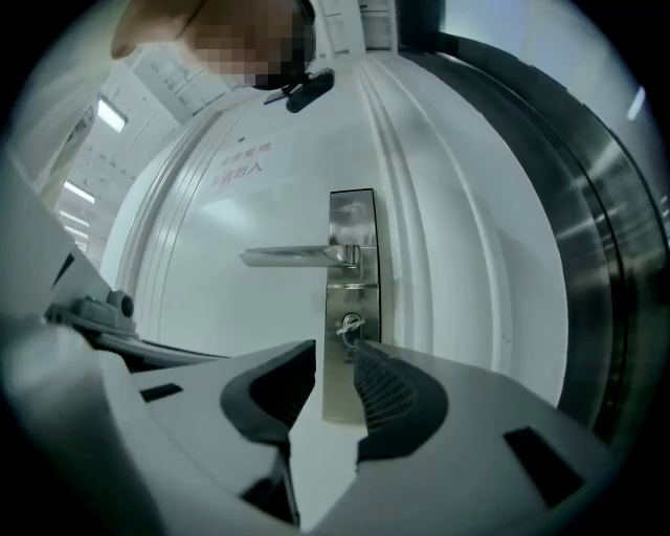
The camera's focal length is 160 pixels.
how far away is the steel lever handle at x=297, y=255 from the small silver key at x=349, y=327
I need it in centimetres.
9.8 centimetres.
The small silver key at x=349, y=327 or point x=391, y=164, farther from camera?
Point x=391, y=164.
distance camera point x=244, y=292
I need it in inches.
9.0 inches.
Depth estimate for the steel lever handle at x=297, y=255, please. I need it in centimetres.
14.9 centimetres.
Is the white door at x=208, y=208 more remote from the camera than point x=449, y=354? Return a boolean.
True
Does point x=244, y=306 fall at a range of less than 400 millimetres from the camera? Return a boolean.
True
